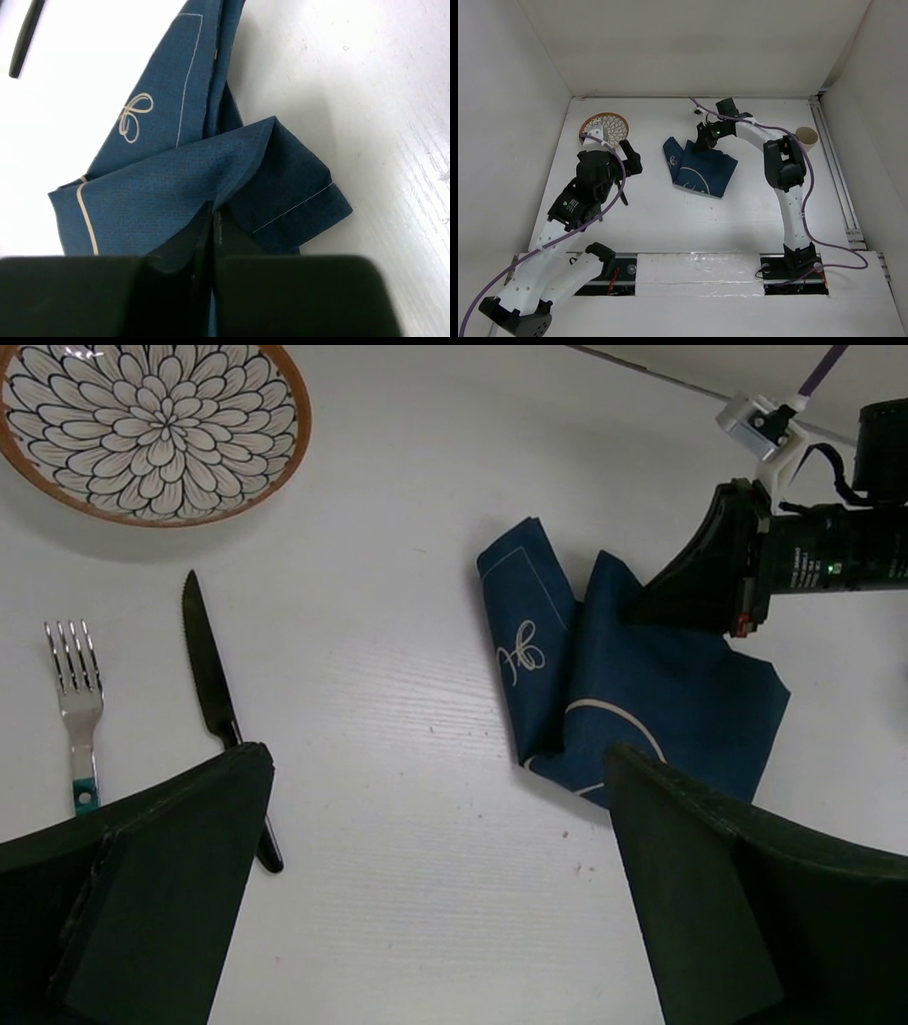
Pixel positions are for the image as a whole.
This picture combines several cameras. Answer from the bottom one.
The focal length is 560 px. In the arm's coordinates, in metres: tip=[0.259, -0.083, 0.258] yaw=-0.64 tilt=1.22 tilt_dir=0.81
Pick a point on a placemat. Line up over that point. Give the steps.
Placemat: pixel (624, 685)
Where the gripper would land: (340, 824)
Offset right in the image ≈ 0.212 m
Offset up in the image ≈ 0.108 m
Image right, in the arm's axes = (cos(yaw), sin(yaw)) = (cos(-0.64), sin(-0.64)) = (0.802, -0.597)
Image up, in the arm's axes = (-sin(yaw), cos(yaw)) = (0.597, 0.802)
Move = offset right × image right + offset up × image up = 0.212 × (0.802, -0.597) + 0.108 × (0.597, 0.802) = (0.234, -0.040) m
New position = tip + move = (0.259, -0.083) + (0.234, -0.040) = (0.493, -0.123) m
Length of the move = √(0.234² + (-0.040)²) = 0.237 m
Lined up before the move (within 0.02 m)? 0.237 ≥ 0.02, so no
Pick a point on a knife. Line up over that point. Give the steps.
Knife: pixel (213, 685)
Where the gripper would land: (340, 824)
Offset right in the image ≈ -0.089 m
Offset up in the image ≈ 0.090 m
Image right, in the arm's axes = (cos(yaw), sin(yaw)) = (cos(-0.64), sin(-0.64)) = (0.802, -0.597)
Image up, in the arm's axes = (-sin(yaw), cos(yaw)) = (0.597, 0.802)
Move = offset right × image right + offset up × image up = -0.089 × (0.802, -0.597) + 0.090 × (0.597, 0.802) = (-0.018, 0.125) m
New position = tip + move = (0.259, -0.083) + (-0.018, 0.125) = (0.241, 0.042) m
Length of the move = √((-0.018)² + 0.125²) = 0.126 m
Lined up before the move (within 0.02 m)? 0.126 ≥ 0.02, so no
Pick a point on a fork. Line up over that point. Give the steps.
Fork: pixel (79, 699)
Where the gripper would land: (340, 824)
Offset right in the image ≈ -0.167 m
Offset up in the image ≈ 0.074 m
Image right, in the arm's axes = (cos(yaw), sin(yaw)) = (cos(-0.64), sin(-0.64)) = (0.802, -0.597)
Image up, in the arm's axes = (-sin(yaw), cos(yaw)) = (0.597, 0.802)
Move = offset right × image right + offset up × image up = -0.167 × (0.802, -0.597) + 0.074 × (0.597, 0.802) = (-0.090, 0.159) m
New position = tip + move = (0.259, -0.083) + (-0.090, 0.159) = (0.169, 0.076) m
Length of the move = √((-0.090)² + 0.159²) = 0.183 m
Lined up before the move (within 0.02 m)? 0.183 ≥ 0.02, so no
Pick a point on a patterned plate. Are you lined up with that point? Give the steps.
Patterned plate: pixel (150, 423)
Where the gripper would land: (340, 824)
Offset right in the image ≈ -0.155 m
Offset up in the image ≈ 0.282 m
Image right, in the arm's axes = (cos(yaw), sin(yaw)) = (cos(-0.64), sin(-0.64)) = (0.802, -0.597)
Image up, in the arm's axes = (-sin(yaw), cos(yaw)) = (0.597, 0.802)
Move = offset right × image right + offset up × image up = -0.155 × (0.802, -0.597) + 0.282 × (0.597, 0.802) = (0.044, 0.319) m
New position = tip + move = (0.259, -0.083) + (0.044, 0.319) = (0.303, 0.236) m
Length of the move = √(0.044² + 0.319²) = 0.322 m
Lined up (within 0.02 m)? 0.322 ≥ 0.02, so no
